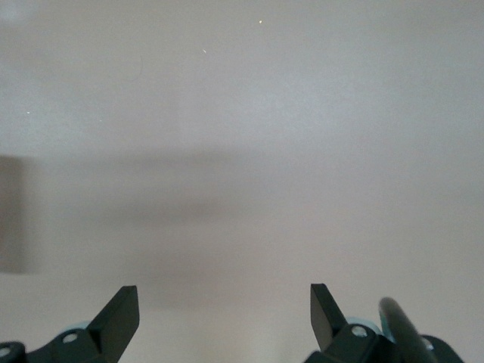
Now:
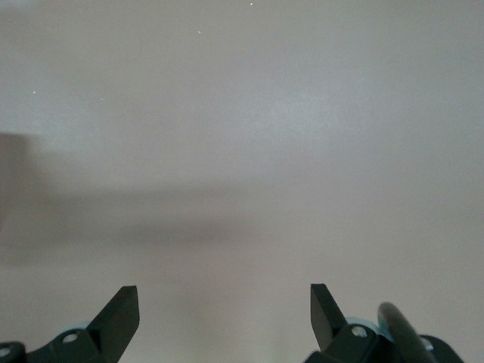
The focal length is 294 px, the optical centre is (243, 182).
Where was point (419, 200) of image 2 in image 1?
[428, 226]
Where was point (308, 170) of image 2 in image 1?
[316, 196]
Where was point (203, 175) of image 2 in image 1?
[208, 200]
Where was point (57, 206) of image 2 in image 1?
[55, 231]
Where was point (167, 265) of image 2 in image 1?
[171, 290]
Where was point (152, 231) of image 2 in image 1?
[155, 255]
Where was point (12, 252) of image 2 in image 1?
[10, 276]
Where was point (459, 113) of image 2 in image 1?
[472, 139]
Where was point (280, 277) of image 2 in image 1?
[286, 301]
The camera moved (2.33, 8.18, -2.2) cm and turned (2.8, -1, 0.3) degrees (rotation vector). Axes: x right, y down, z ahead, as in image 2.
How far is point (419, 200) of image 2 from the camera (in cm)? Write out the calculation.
Match in image 1: (428, 226)
Lens distortion: small
Corrected for the turn = (428, 226) rotated by (-2.8, 1, -0.3) degrees = (437, 240)
Shift in y = 240 − 200 = 40 px
Pixels from centre = 240 − 182 = 58 px
Depth = (focal length × move down − pixels from centre × move ahead) / shift = (294 × 8.18 − 58 × (-2.2)) / 40 = (2404.92 − (-127.6)) / 40 = 2532.52 / 40 = 63.3 cm
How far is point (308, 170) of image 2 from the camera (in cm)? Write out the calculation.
Match in image 1: (316, 196)
Lens distortion: small
Corrected for the turn = (316, 196) rotated by (-2.8, 1, -0.3) degrees = (322, 210)
Shift in y = 210 − 170 = 40 px
Pixels from centre = 210 − 182 = 28 px
Depth = (focal length × move down − pixels from centre × move ahead) / shift = (294 × 8.18 − 28 × (-2.2)) / 40 = (2404.92 − (-61.6)) / 40 = 2466.52 / 40 = 61.7 cm
